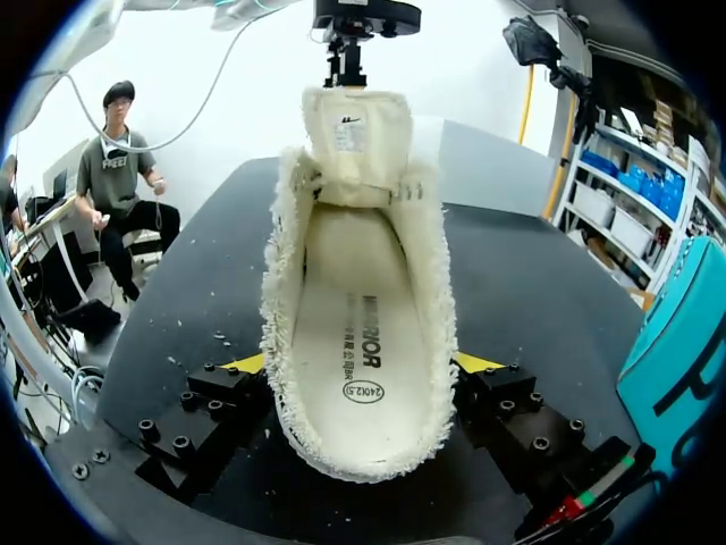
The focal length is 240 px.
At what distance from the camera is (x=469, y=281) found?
20.9cm

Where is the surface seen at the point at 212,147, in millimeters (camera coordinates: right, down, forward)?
(-1004, -809, 1212)

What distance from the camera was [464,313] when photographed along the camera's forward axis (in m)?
0.173

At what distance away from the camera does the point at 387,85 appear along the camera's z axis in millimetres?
1208

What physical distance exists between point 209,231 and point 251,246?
77mm

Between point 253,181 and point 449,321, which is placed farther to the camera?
point 253,181

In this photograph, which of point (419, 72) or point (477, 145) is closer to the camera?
point (477, 145)

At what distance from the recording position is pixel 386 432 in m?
0.071

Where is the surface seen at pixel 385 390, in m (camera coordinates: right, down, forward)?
(0.008, 0.048, 0.087)

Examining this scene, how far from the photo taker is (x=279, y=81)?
1.073 metres

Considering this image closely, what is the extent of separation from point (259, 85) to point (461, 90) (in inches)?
53.50

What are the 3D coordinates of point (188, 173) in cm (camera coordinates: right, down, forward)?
(-123.1, -67.4, 125.9)

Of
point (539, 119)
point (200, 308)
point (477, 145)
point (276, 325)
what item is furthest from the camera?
point (539, 119)

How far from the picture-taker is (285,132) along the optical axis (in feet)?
4.208

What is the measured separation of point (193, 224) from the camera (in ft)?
0.826

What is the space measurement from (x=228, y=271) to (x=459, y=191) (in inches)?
14.47

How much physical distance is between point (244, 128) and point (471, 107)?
1.577 m

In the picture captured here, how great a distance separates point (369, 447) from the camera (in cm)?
6.5

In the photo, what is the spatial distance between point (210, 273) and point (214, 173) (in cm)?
158.4

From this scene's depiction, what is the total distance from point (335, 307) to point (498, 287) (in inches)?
6.47

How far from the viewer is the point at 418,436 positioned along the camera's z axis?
6.8cm

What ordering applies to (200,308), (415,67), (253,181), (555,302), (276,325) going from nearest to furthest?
(276,325), (200,308), (555,302), (253,181), (415,67)

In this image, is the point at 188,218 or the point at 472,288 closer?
the point at 472,288
